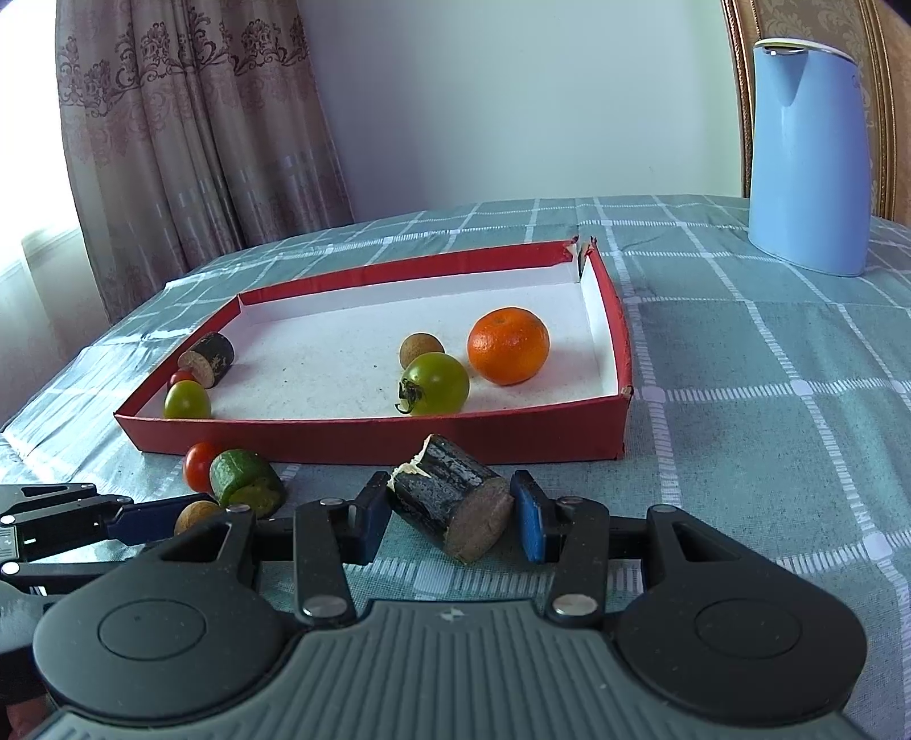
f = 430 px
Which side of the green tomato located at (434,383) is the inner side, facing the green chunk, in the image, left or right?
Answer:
left
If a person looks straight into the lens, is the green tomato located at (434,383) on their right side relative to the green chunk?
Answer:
no
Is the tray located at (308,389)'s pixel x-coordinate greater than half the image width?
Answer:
no
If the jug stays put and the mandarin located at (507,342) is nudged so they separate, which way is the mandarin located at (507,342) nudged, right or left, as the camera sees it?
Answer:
left
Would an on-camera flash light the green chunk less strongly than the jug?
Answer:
no
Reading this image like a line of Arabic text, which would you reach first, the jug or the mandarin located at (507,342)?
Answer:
the jug
